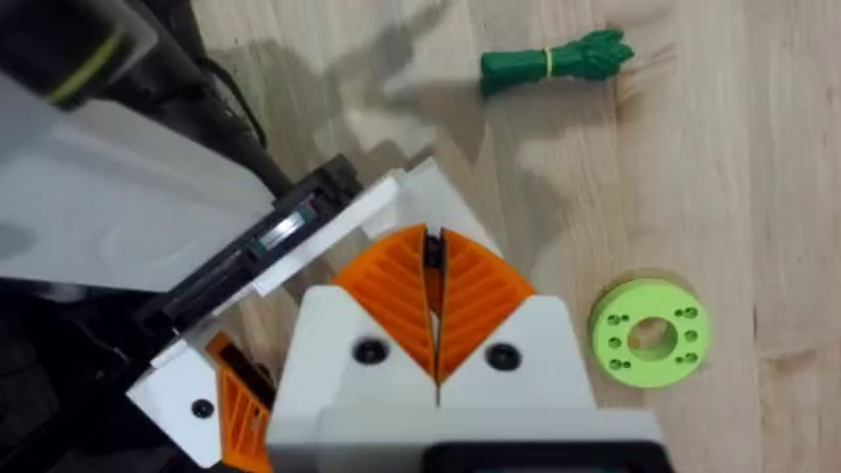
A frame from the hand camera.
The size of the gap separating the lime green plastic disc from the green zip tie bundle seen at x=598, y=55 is 5.9 inches.
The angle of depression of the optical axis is 74 degrees.
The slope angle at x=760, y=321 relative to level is 0 degrees.
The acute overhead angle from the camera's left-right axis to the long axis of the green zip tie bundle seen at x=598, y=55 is 8 degrees.
